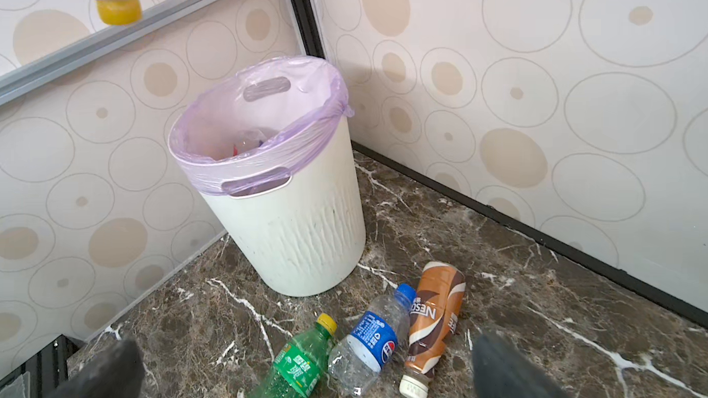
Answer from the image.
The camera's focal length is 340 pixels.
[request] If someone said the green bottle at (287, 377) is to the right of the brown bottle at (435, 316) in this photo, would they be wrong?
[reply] yes
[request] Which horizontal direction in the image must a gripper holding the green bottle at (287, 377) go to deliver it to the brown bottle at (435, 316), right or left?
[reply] right
